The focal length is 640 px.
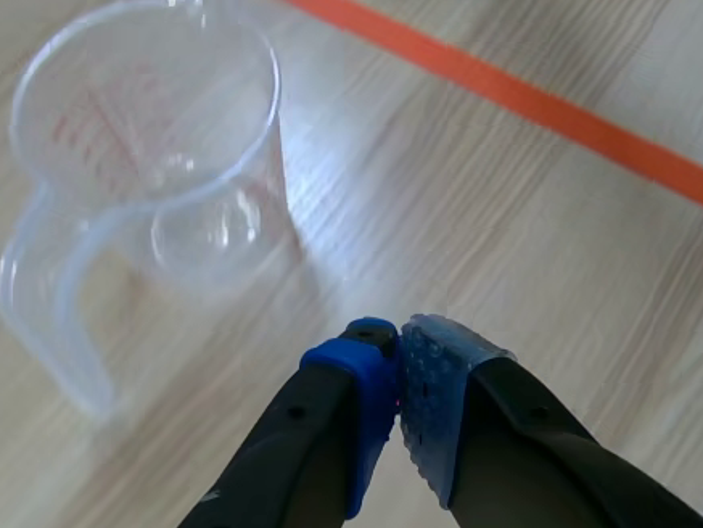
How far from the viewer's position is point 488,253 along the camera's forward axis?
0.282 m

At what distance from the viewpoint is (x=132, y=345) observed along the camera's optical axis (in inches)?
10.68

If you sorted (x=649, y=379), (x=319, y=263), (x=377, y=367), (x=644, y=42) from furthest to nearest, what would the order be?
(x=644, y=42) → (x=319, y=263) → (x=649, y=379) → (x=377, y=367)

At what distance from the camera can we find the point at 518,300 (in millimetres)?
271

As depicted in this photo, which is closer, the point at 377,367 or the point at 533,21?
the point at 377,367

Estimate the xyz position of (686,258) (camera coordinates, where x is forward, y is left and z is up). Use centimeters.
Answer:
(27.6, -14.6, 0.2)

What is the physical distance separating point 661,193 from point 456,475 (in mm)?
237

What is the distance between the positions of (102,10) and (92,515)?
0.898 ft

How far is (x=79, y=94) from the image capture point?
0.804 feet

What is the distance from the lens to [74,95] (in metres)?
0.244

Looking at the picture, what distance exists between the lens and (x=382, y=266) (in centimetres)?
28.2

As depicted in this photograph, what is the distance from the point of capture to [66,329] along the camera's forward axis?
0.276 meters

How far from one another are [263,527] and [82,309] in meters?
0.243

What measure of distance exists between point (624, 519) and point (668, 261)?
24.0 cm

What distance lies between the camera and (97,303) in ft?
0.923

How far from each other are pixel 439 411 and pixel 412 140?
22.5cm

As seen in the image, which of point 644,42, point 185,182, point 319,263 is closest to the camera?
point 319,263

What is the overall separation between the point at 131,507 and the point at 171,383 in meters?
0.052

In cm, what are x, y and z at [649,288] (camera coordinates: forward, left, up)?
(27.0, -12.7, -1.1)

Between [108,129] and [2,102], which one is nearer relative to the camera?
[108,129]

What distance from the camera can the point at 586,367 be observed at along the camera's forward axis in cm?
25.6

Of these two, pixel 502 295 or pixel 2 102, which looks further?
pixel 2 102

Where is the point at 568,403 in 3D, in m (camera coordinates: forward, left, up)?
(0.250, -0.087, -0.056)
